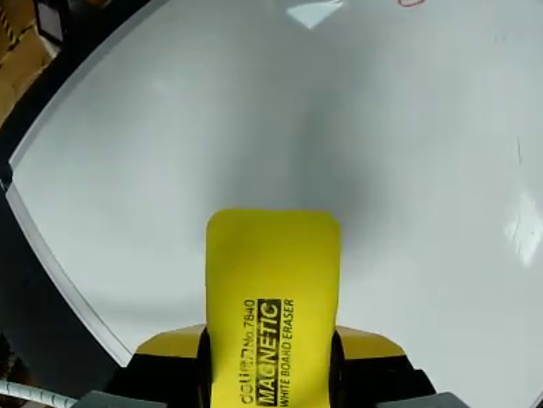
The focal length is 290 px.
Relative to the camera, the eraser near (273, 329) sits at a depth of nine centimetres.
In the depth comparison of the spot at (434, 326) and the spot at (263, 355), the closer one is the spot at (263, 355).
The spot at (506, 238) appears at a camera distance of seventeen centimetres.
The z-distance from the camera to the spot at (369, 161) is eighteen centimetres.
The spot at (446, 365) appears at a camera distance of seventeen centimetres.
The scene depth at the spot at (379, 108) is eighteen centimetres.
The distance between the camera and the spot at (381, 309) comes out to seventeen centimetres.
Taking depth into account, the spot at (446, 365) and the eraser near (273, 329) are eighteen centimetres apart.
